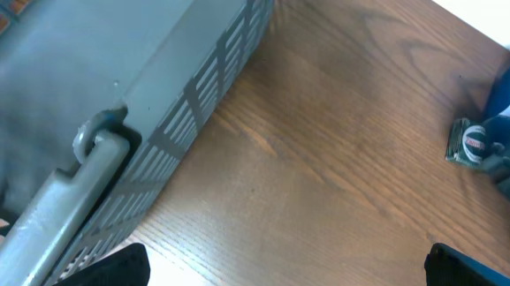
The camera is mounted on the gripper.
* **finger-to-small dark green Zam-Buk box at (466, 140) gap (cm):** 41.3
